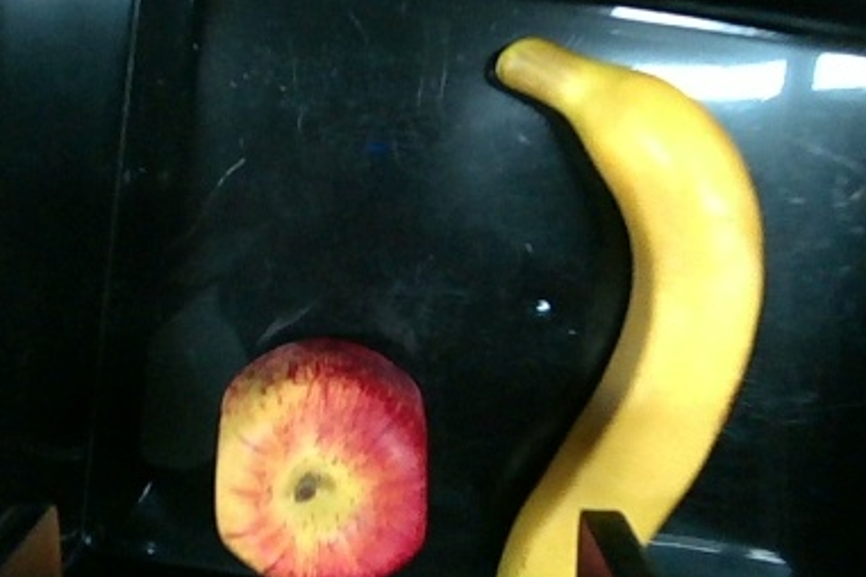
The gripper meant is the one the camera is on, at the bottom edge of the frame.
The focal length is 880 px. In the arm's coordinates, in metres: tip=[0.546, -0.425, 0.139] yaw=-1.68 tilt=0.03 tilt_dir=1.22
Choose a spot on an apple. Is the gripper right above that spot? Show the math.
Apple: at (323, 419)
Going straight down, the gripper lands at: (343, 425)
Gap right in the picture: about -0.006 m
Gap up in the picture: about 0.001 m
Picture right, in the arm's axes = (cos(yaw), sin(yaw)) = (cos(-1.68), sin(-1.68)) = (-0.109, -0.994)
Picture up, in the arm's axes = (-sin(yaw), cos(yaw)) = (0.994, -0.109)
Move = gap right * picture right + gap up * picture up = -0.006 * (-0.109, -0.994) + 0.001 * (0.994, -0.109) = (0.002, 0.006) m
Goal = tip + move = (0.546, -0.425) + (0.002, 0.006) = (0.548, -0.419) m
Length of the move = sqrt(0.002^2 + 0.006^2) = 0.006 m
Lined up (within 0.02 m)? 0.006 < 0.02, so yes
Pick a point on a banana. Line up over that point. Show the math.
Banana: at (630, 455)
Going straight down, the gripper lands at: (343, 425)
Gap right in the picture: about 0.086 m
Gap up in the picture: about -0.019 m
Picture right, in the arm's axes = (cos(yaw), sin(yaw)) = (cos(-1.68), sin(-1.68)) = (-0.109, -0.994)
Picture up, in the arm's axes = (-sin(yaw), cos(yaw)) = (0.994, -0.109)
Move = gap right * picture right + gap up * picture up = 0.086 * (-0.109, -0.994) + (-0.019) * (0.994, -0.109) = (-0.028, -0.083) m
Goal = tip + move = (0.546, -0.425) + (-0.028, -0.083) = (0.518, -0.508) m
Length of the move = sqrt((-0.028)^2 + (-0.083)^2) = 0.088 m
Lined up already (within 0.02 m)? 0.088 >= 0.02, so no
